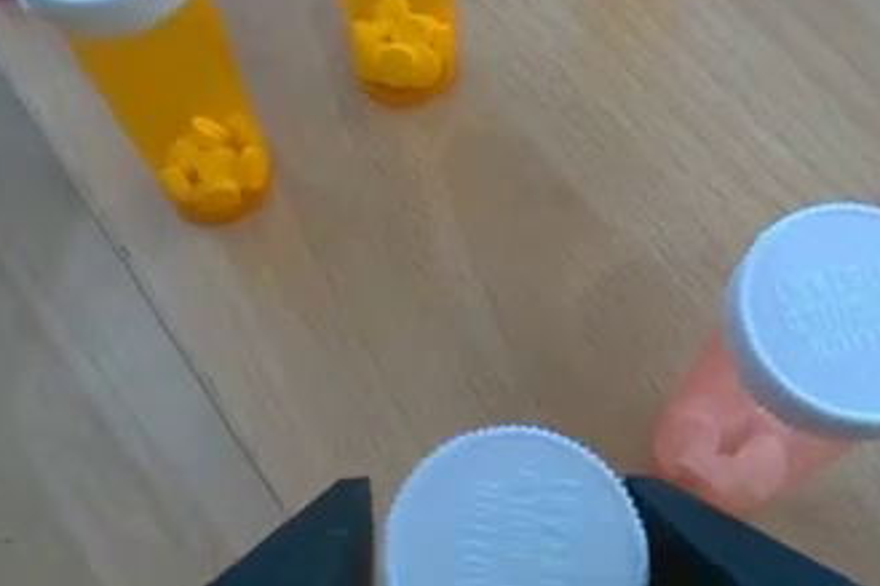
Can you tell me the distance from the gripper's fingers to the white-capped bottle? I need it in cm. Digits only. 2.4
